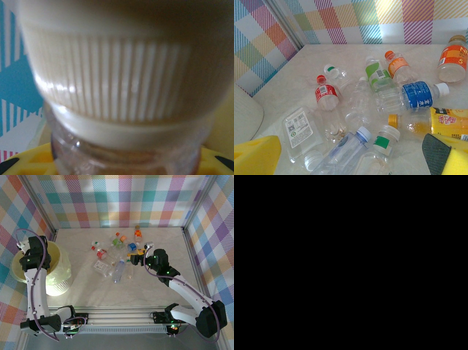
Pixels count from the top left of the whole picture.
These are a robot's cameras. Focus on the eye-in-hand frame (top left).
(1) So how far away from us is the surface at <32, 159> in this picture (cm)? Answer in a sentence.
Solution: In this image, the depth of the surface at <32, 159> is roughly 6.3 cm.
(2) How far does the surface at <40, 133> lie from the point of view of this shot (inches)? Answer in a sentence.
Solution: The depth of the surface at <40, 133> is 5.3 in.
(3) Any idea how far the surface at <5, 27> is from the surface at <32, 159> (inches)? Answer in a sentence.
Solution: In the real scene, the surface at <5, 27> and the surface at <32, 159> are separated by 5.6 in, point to point.
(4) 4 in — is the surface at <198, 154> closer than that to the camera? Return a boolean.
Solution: true
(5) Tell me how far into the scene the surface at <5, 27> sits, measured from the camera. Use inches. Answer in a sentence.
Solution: The surface at <5, 27> has a depth from the camera of 5.6 in.
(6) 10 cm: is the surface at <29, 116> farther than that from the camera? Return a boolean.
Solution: true
